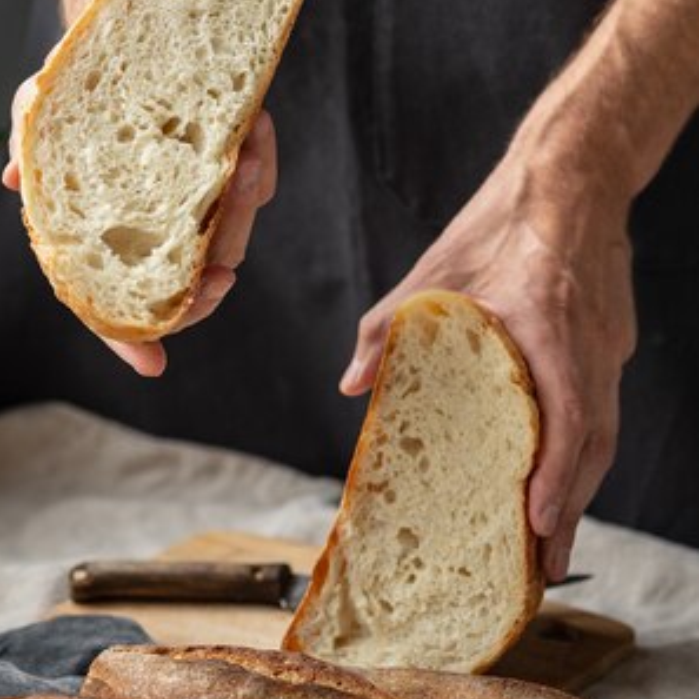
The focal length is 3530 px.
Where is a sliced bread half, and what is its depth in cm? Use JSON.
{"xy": [156, 107], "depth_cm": 156.1}
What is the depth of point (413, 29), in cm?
183.4
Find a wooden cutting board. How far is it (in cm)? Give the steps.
Location: (264, 627)
Edge pixels: (57, 608), (631, 650)
Size in pixels = √((631 - 57)² + (650 - 608)²) = 576 px
True size ≈ 27.4 cm
Distance from the camera = focal length × true size / size in pixels = 3530 × 27.4 / 576 = 167.9 cm
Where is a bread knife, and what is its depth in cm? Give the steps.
Location: (201, 582)
Edge pixels: (69, 582), (582, 582)
Size in pixels = 582 - 69 = 513 px
True size ≈ 25.0 cm
Distance from the camera = focal length × true size / size in pixels = 3530 × 25.0 / 513 = 172.0 cm
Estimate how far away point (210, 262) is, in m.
1.57
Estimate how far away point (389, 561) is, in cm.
163.1
